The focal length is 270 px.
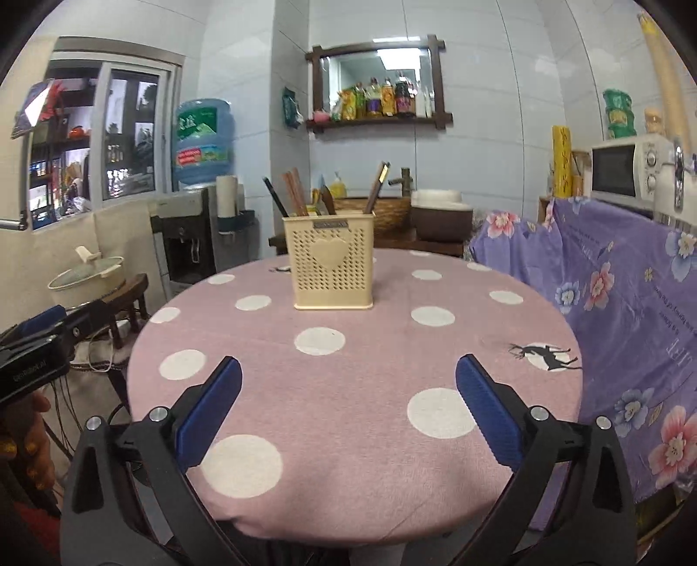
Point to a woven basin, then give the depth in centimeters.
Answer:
(394, 215), 102.9 centimeters

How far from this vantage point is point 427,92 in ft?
3.559

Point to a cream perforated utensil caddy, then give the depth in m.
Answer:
[333, 269], 0.424 m

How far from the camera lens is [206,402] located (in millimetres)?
76

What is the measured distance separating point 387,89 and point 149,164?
124.0cm

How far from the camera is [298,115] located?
1.100 meters

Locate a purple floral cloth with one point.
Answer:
(632,305)

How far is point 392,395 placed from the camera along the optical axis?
25.5 cm

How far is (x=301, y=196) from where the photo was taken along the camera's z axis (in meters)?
0.449

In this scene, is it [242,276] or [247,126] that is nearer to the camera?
[242,276]

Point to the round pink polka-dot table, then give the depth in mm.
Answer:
(370, 348), 338 mm

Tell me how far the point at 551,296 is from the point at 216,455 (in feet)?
3.384

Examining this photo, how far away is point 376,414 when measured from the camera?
231 mm

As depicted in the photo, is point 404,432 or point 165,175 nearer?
point 404,432

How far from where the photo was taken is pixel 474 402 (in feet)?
0.298

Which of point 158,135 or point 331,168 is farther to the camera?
point 331,168

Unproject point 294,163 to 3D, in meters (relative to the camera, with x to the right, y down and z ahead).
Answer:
(-0.279, -0.601, 1.263)

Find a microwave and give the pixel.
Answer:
(627, 169)

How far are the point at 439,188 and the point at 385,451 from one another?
132.9 centimetres

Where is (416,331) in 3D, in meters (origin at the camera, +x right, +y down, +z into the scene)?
(0.098, 0.073, 0.372)

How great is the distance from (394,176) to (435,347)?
1186 mm

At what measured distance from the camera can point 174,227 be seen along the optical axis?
974 mm
